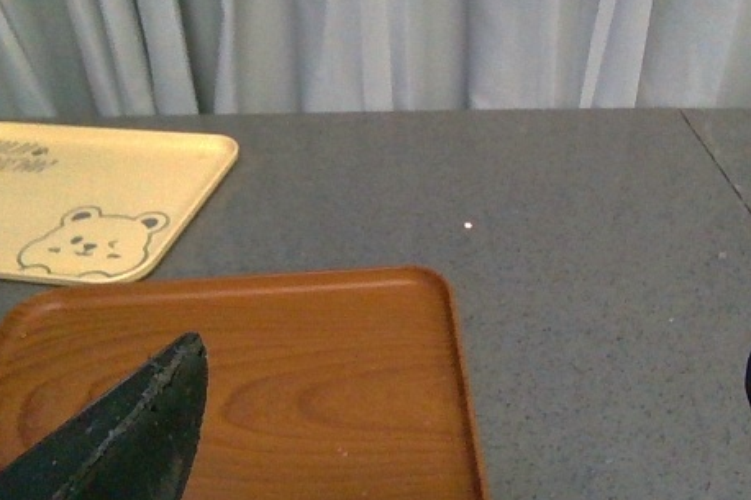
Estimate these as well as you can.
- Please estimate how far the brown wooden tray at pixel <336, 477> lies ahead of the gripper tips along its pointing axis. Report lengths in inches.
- 5.9 in
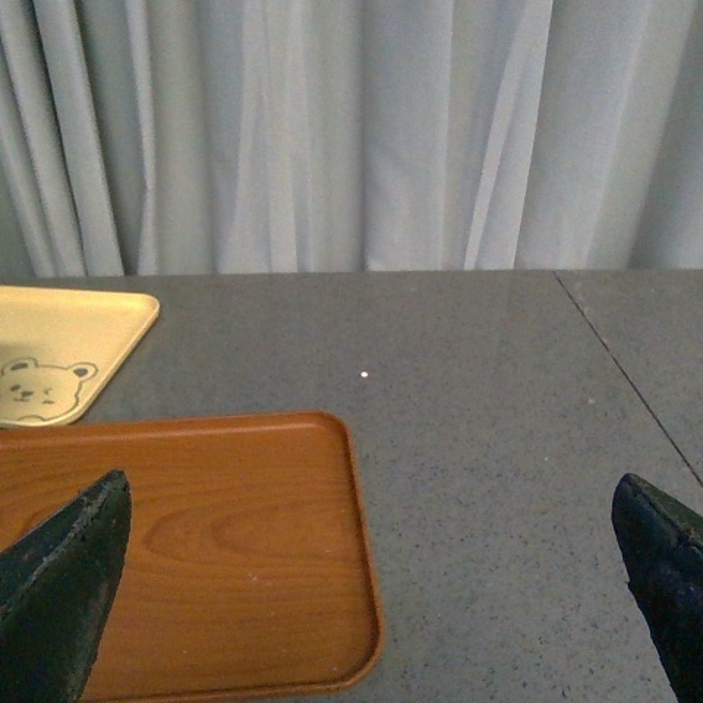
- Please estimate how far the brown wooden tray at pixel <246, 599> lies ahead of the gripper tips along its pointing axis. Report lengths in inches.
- 5.9 in
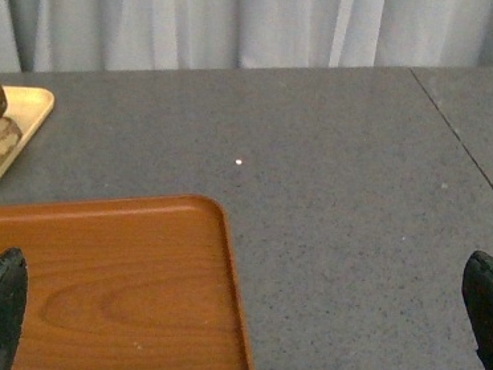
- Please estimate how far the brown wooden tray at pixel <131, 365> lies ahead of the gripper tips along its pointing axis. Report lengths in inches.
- 5.9 in
